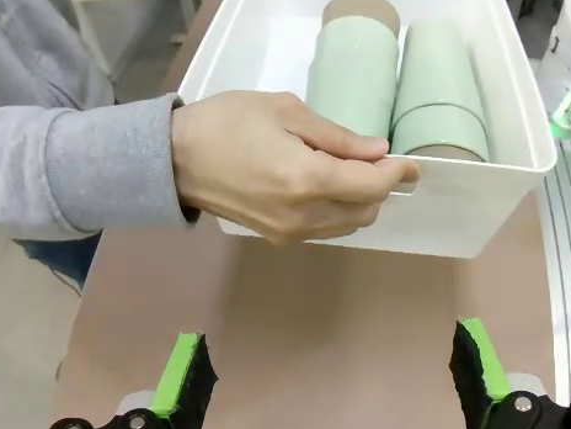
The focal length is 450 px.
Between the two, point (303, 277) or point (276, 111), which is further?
point (303, 277)

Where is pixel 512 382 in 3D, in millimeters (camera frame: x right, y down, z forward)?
(59, 44, 100)

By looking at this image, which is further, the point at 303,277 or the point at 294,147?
the point at 303,277

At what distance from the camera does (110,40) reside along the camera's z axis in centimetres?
206.4

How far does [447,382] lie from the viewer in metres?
0.456

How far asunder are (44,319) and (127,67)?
54.36 inches

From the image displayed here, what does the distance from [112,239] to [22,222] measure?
321mm

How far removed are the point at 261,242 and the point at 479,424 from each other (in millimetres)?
474

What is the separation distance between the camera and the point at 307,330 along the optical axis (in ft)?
1.643

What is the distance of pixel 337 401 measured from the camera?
1.499ft

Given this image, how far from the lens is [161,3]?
243.6cm

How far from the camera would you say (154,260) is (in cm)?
55.8

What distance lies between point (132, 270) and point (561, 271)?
26.56 inches

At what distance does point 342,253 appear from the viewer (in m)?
0.549

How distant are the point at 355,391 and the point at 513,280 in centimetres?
24.4

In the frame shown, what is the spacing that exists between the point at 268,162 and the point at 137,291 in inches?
14.81

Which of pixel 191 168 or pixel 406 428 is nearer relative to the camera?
pixel 191 168

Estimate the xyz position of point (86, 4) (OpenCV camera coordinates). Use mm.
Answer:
(-943, -987, 1811)

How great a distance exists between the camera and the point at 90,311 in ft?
1.722

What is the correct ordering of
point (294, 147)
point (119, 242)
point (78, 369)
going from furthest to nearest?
point (119, 242)
point (78, 369)
point (294, 147)

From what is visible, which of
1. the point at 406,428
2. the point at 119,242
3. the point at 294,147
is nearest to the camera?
the point at 294,147

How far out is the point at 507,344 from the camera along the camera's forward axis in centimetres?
47.1

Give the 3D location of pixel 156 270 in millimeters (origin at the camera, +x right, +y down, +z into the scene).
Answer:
(-163, 72, 550)
